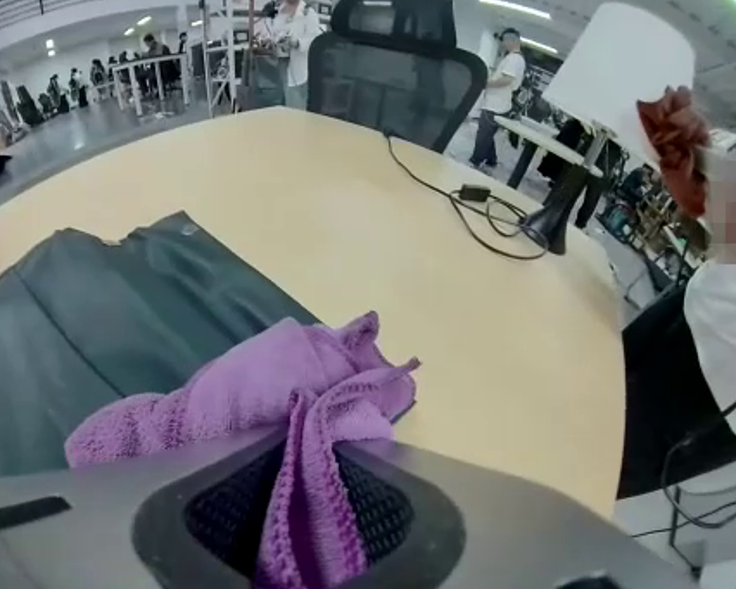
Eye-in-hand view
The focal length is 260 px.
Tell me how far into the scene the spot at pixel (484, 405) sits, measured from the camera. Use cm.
Maybe 20.2 centimeters.
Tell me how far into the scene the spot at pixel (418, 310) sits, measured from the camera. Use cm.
Maybe 25.2 centimeters.
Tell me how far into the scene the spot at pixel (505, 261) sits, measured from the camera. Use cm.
Maybe 35.0 centimeters.
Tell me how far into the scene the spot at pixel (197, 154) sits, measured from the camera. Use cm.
Maybe 40.2 centimeters.
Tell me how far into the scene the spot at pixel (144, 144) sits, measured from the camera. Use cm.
Maybe 42.3 centimeters.
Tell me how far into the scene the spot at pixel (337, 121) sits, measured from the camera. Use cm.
Maybe 67.7 centimeters.
